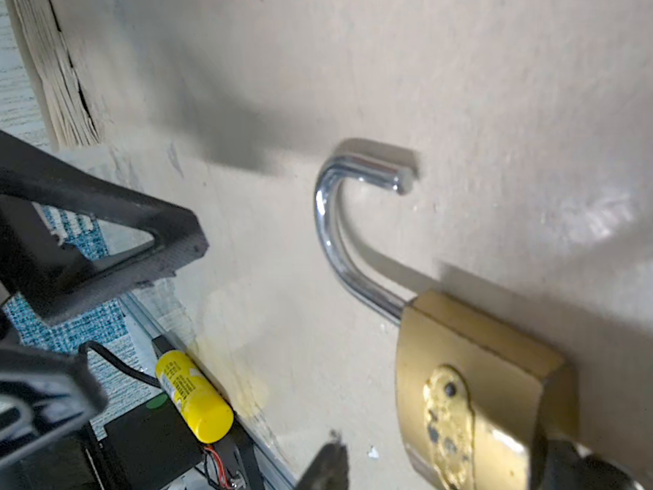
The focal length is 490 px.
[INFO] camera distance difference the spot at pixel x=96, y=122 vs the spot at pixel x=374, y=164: 0.288 m
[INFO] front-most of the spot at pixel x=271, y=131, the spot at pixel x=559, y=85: The spot at pixel x=559, y=85
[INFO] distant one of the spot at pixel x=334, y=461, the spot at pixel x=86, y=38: The spot at pixel x=86, y=38
